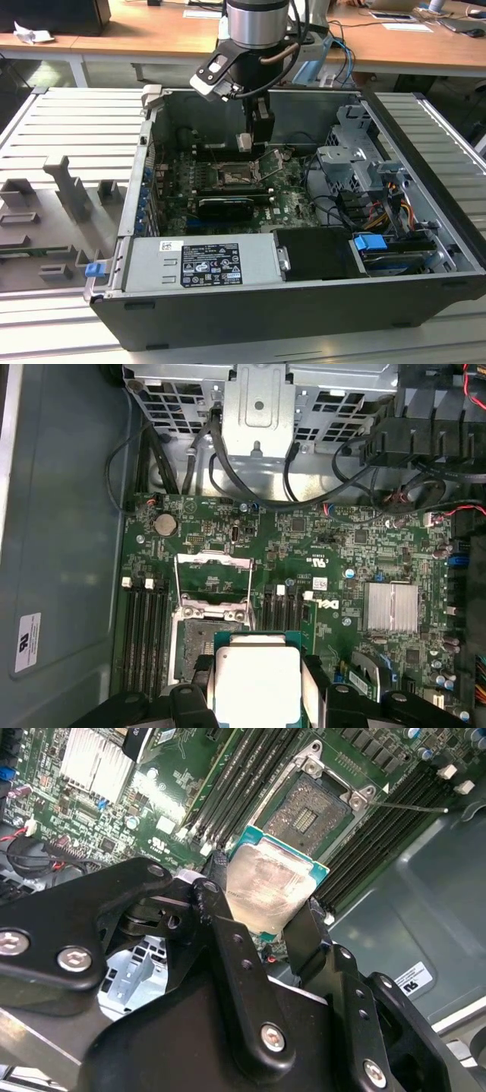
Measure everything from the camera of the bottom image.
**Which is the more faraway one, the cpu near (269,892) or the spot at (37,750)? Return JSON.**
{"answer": "spot at (37,750)"}

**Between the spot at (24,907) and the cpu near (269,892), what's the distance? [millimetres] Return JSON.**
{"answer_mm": 99}

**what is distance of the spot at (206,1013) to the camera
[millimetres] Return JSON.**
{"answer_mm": 68}

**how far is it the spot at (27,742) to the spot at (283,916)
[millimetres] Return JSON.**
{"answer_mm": 231}

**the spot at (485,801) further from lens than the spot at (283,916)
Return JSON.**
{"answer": true}

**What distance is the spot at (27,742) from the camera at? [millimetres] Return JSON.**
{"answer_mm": 220}

